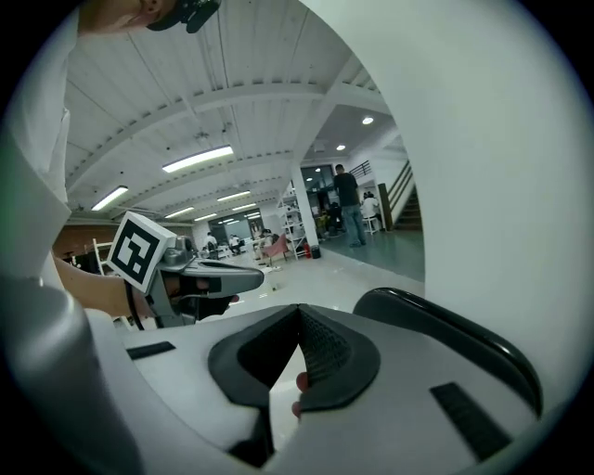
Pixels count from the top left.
In this image, the spot at pixel (x=251, y=221) is behind the spot at pixel (x=340, y=287) by roughly 273 cm.
The spot at pixel (x=230, y=228) sits 464 cm from the camera.
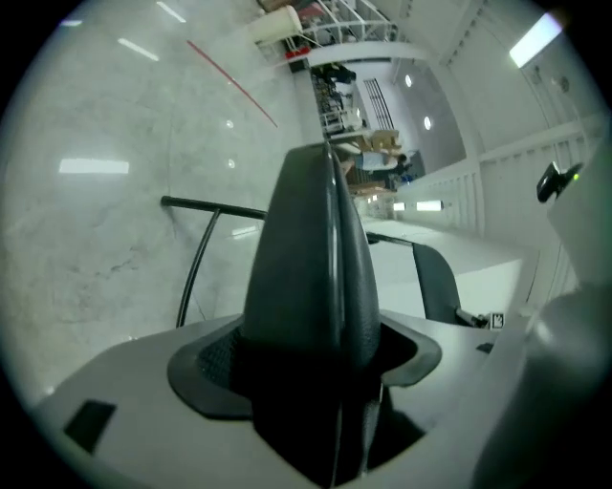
The spot at pixel (x=220, y=254) sits 46 cm from the camera.
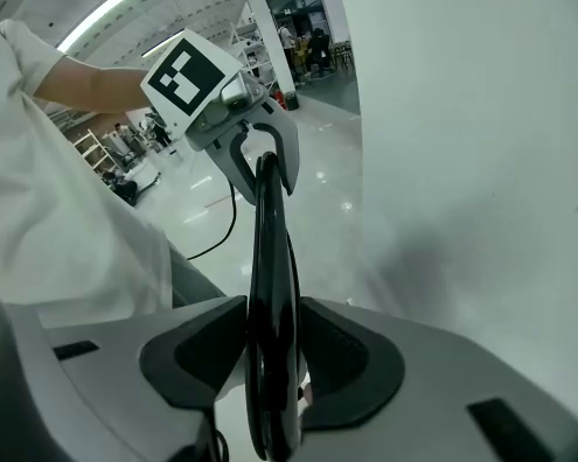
The spot at pixel (x=332, y=282) sits 105 cm from the camera.
